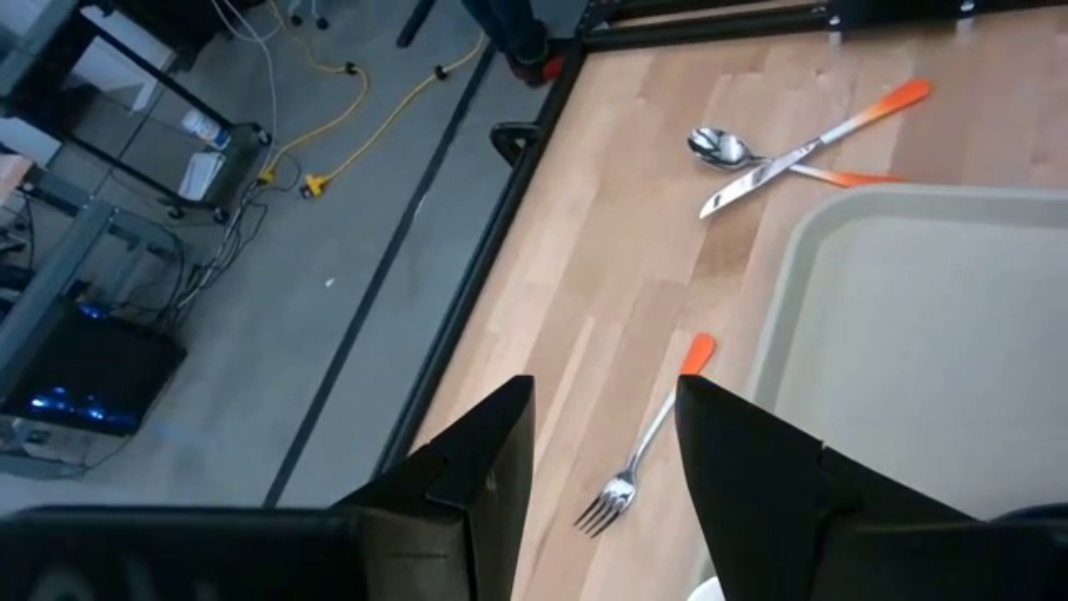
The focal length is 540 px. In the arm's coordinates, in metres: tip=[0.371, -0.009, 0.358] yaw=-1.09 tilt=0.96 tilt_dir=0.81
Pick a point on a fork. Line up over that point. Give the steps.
Fork: at (643, 453)
Going straight down, the gripper lands at: (759, 562)
Offset right in the image ≈ -0.080 m
Offset up in the image ≈ 0.093 m
Image right, in the arm's axes = (cos(yaw), sin(yaw)) = (cos(-1.09), sin(-1.09)) = (0.462, -0.887)
Image up, in the arm's axes = (-sin(yaw), cos(yaw)) = (0.887, 0.462)
Move = offset right * image right + offset up * image up = -0.080 * (0.462, -0.887) + 0.093 * (0.887, 0.462) = (0.046, 0.114) m
New position = tip + move = (0.371, -0.009) + (0.046, 0.114) = (0.417, 0.105) m
Distance to move = sqrt(0.046^2 + 0.114^2) = 0.123 m
Already lined up (within 0.02 m)? 0.123 >= 0.02, so no
